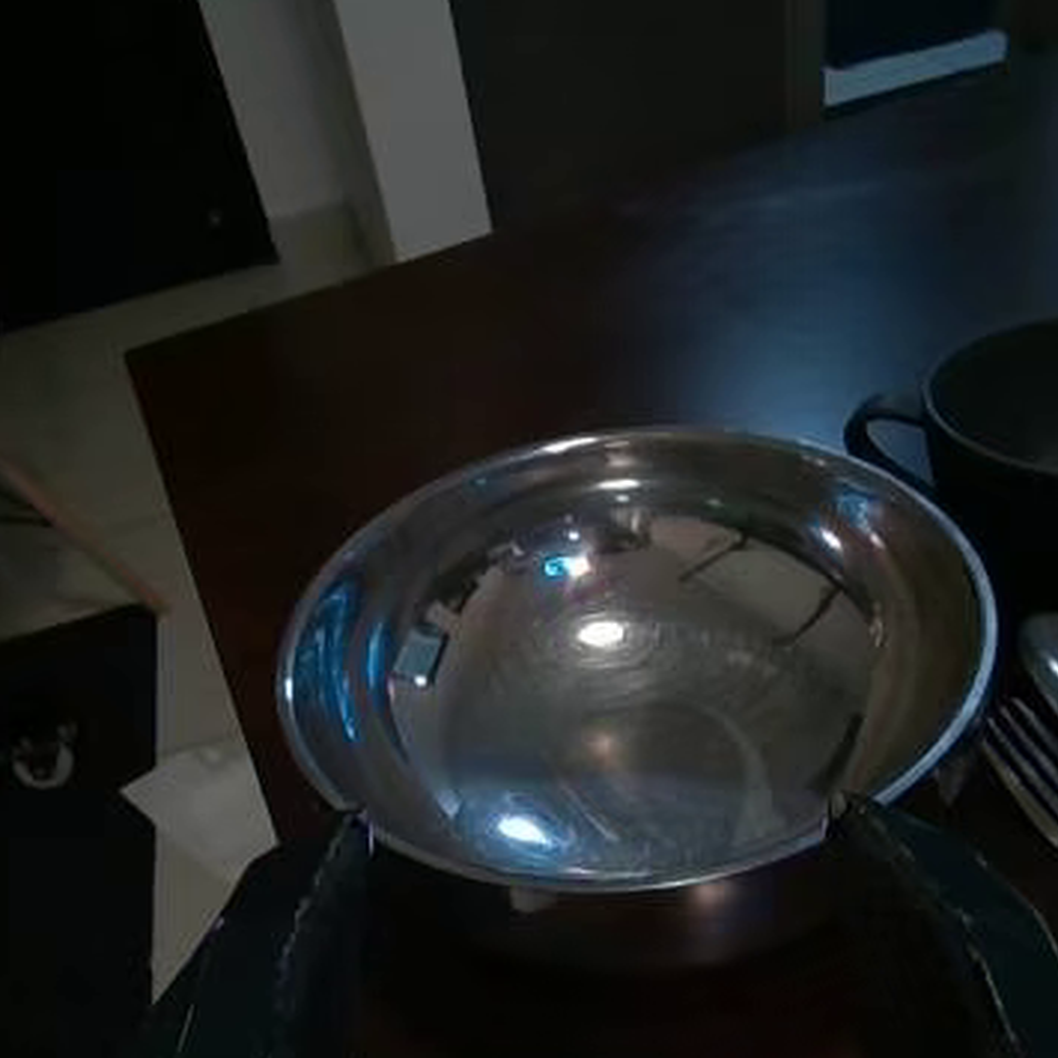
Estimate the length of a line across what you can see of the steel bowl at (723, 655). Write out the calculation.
Actual size: about 17.6 cm
Opposite edges: (277, 677), (994, 643)
Size in the image = sqrt((994 - 277)^2 + (677 - 643)^2) = 718 px
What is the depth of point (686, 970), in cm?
30.2
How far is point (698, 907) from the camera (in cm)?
26.2
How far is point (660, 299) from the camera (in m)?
0.600
